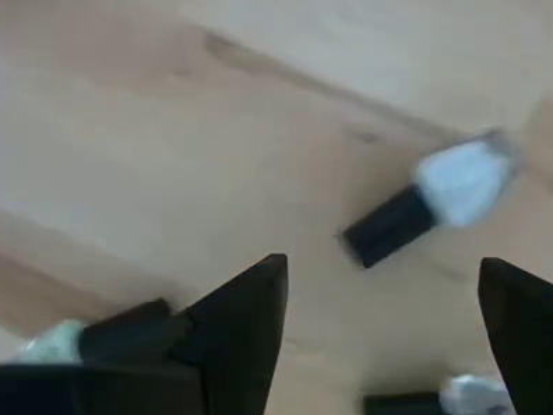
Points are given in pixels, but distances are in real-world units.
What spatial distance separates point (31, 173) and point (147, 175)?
0.148 ft

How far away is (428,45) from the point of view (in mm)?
149

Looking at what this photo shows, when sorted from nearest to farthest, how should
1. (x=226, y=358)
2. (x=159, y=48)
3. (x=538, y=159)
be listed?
(x=226, y=358) < (x=538, y=159) < (x=159, y=48)

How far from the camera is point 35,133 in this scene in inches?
7.10

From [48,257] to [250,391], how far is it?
13.3 centimetres

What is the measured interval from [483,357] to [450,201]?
2.47 inches

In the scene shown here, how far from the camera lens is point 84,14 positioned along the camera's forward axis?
0.17 meters

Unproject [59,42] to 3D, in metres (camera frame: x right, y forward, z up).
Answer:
(-0.078, 0.174, 0.060)

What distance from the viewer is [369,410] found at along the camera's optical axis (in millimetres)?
159

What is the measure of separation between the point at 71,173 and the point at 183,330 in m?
0.13

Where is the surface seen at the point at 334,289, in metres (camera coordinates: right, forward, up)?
(0.022, 0.166, -0.030)

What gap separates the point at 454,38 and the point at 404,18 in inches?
0.74

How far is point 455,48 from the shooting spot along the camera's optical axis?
148 millimetres

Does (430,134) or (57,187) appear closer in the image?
(430,134)

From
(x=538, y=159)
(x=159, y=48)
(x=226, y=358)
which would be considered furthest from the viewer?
(x=159, y=48)

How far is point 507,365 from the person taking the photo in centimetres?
8.5

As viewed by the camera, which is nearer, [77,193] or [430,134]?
[430,134]

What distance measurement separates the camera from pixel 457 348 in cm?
16.0

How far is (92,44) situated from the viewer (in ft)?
0.56

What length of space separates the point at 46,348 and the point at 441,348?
0.474 ft

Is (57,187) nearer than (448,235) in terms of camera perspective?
No

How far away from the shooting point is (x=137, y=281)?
180mm

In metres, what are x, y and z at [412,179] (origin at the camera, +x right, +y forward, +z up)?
(0.049, 0.156, 0.010)
